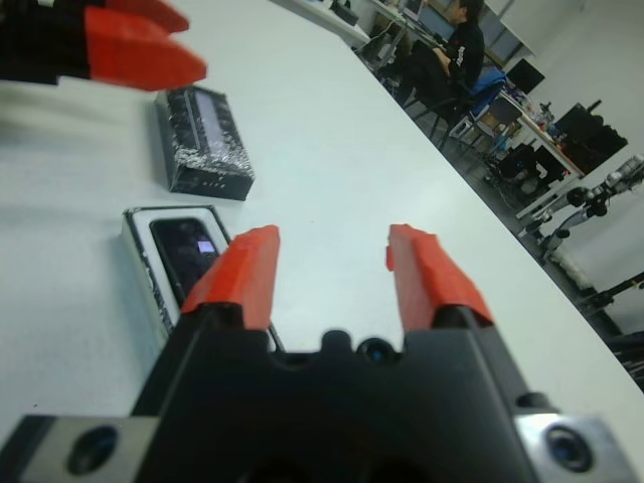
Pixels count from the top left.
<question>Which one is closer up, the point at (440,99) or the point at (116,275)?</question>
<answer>Of the point at (440,99) and the point at (116,275), the one in front from the camera's view is the point at (116,275).</answer>
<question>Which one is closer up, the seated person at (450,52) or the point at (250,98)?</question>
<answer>Of the seated person at (450,52) and the point at (250,98), the one in front from the camera's view is the point at (250,98).</answer>
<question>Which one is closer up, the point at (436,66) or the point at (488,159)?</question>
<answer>Of the point at (436,66) and the point at (488,159), the one in front from the camera's view is the point at (436,66).</answer>
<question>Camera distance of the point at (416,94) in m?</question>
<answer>The point at (416,94) sits 2.6 m from the camera.</answer>
